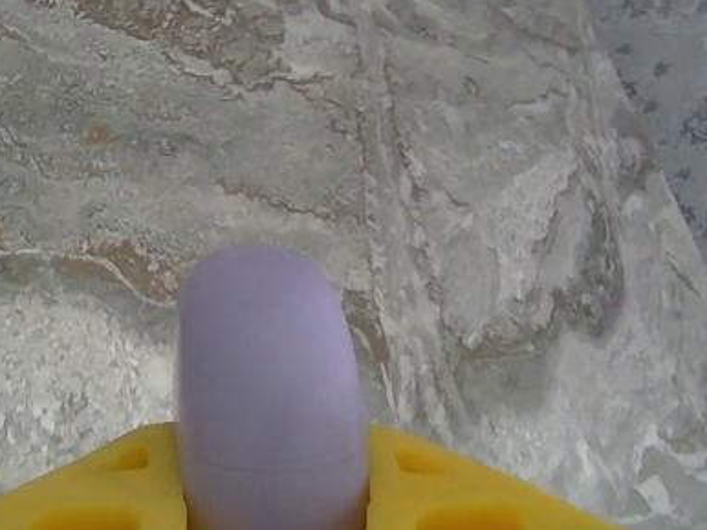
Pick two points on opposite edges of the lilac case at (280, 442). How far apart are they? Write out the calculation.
Real span ≈ 1.9 cm
Edge pixels: (178, 442), (367, 442)
Span in pixels = 367 - 178 = 189 px
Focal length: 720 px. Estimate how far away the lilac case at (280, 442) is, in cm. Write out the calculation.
Distance from the camera = focal length * real span / span in pixels = 720 * 1.9 / 189 = 7.2 cm
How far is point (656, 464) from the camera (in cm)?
38.6
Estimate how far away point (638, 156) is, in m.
0.526
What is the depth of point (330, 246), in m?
0.273
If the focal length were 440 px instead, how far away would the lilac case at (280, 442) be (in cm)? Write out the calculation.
Distance from the camera = focal length * real span / span in pixels = 440 * 1.9 / 189 = 4.4 cm
